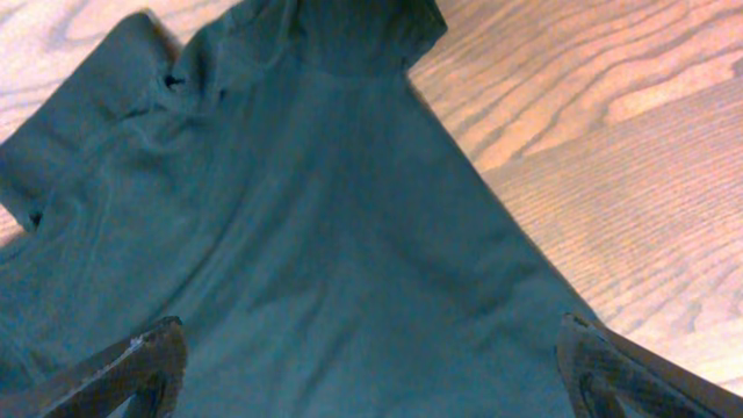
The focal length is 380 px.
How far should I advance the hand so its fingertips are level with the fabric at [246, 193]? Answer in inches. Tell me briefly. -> About 9.0 in, forward only.
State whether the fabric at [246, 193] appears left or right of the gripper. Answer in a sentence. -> The answer is left.
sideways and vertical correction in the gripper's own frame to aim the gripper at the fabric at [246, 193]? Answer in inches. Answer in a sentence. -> You'd move 4.2 in left and 2.1 in down.
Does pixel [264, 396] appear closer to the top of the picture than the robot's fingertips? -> No.
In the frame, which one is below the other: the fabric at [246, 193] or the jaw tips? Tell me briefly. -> In the frame, the jaw tips are below the fabric at [246, 193].
